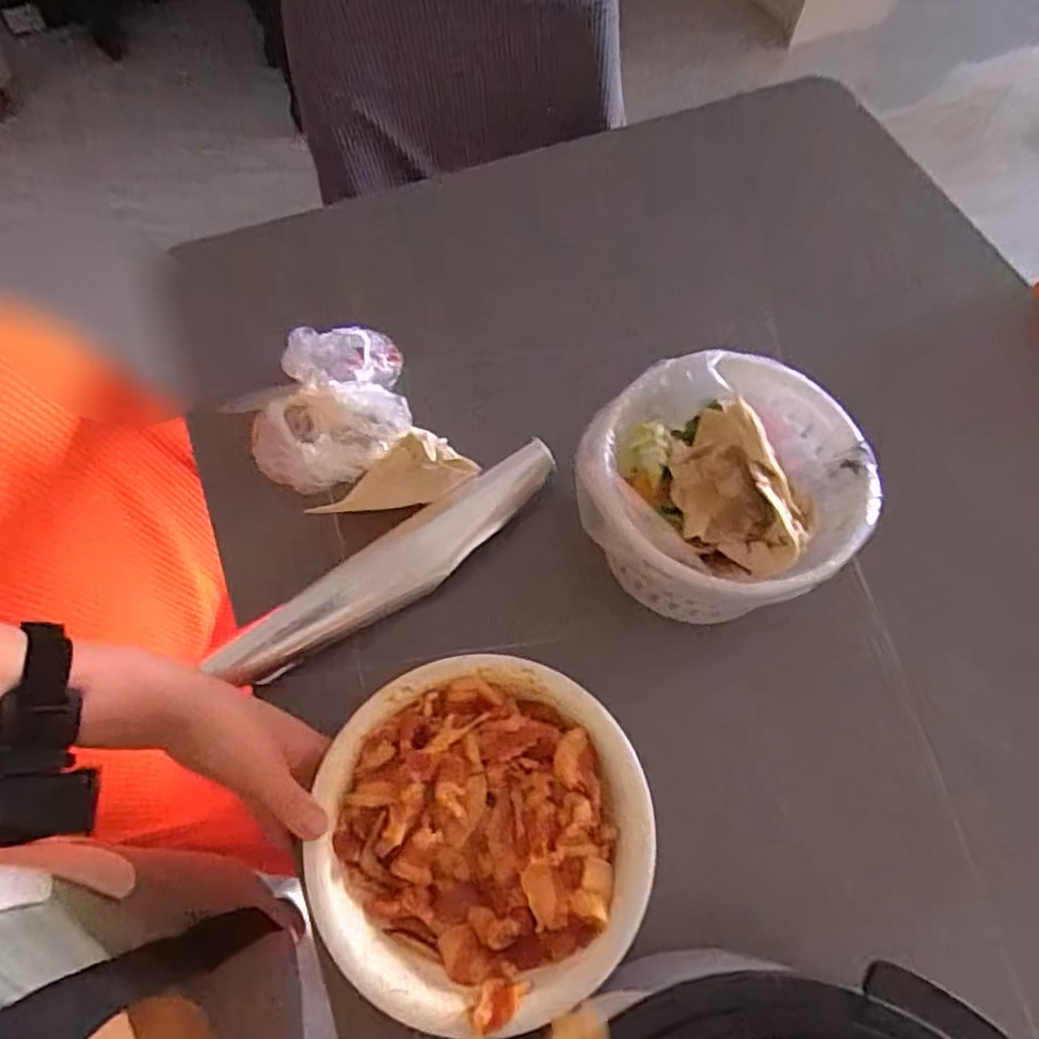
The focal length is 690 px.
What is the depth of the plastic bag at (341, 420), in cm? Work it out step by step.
Edge pixels: (308, 327), (308, 495)
Real size ≈ 14.0 cm
Apparent size = 495 − 327 = 168 px
Distance = focal length × real size ÷ apparent size = 690 × 14.0 ÷ 168 = 57.5 cm
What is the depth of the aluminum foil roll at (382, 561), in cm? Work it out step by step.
Edge pixels: (224, 682), (554, 461)
Real size ≈ 30.5 cm
Apparent size = √((554 − 224)² + (682 − 461)²) = 397 px
Distance = focal length × real size ÷ apparent size = 690 × 30.5 ÷ 397 = 53.0 cm
